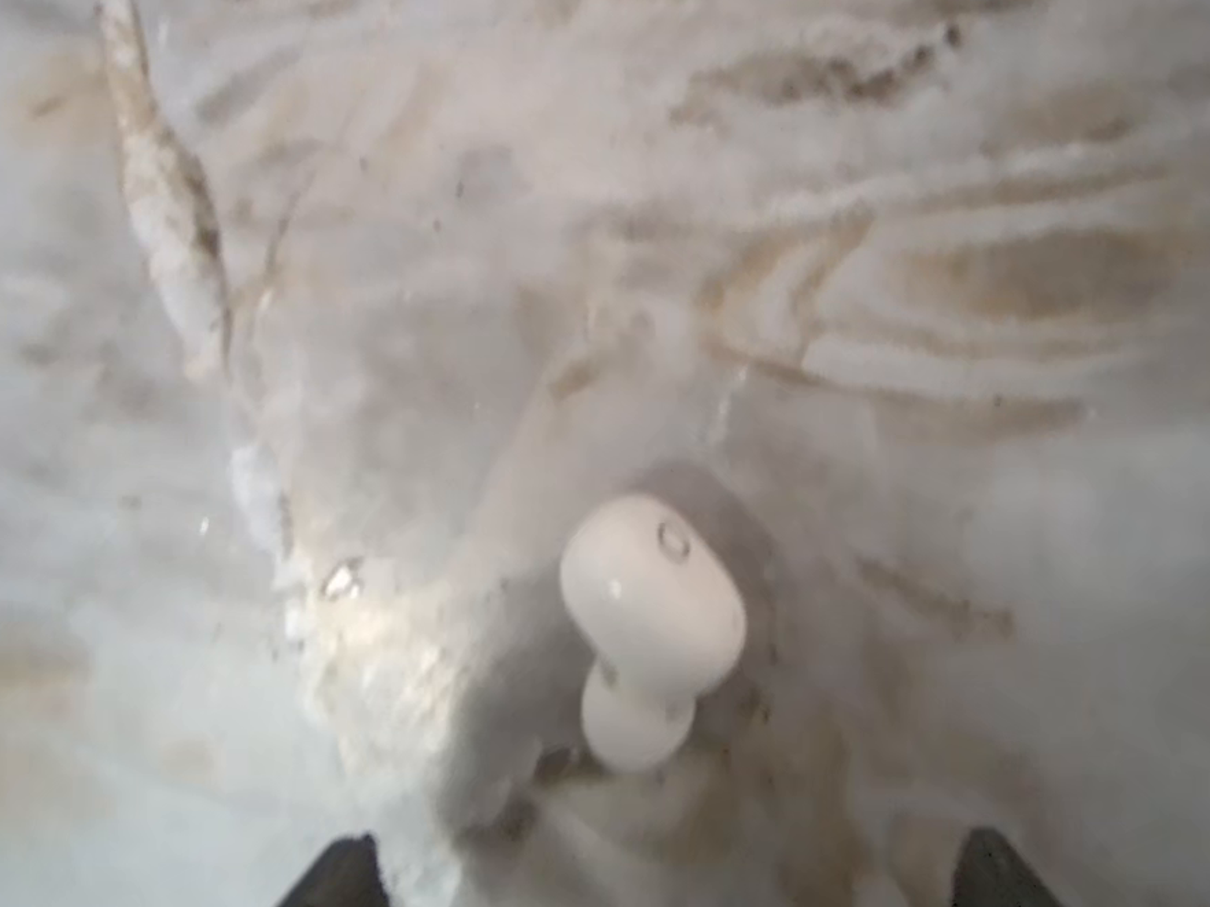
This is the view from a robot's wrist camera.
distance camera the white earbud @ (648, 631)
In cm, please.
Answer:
It's about 9.7 centimeters away.
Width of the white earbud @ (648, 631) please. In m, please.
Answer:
Probably around 0.018 meters.
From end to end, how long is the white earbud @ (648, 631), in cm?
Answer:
I make the white earbud @ (648, 631) about 2.9 centimeters.
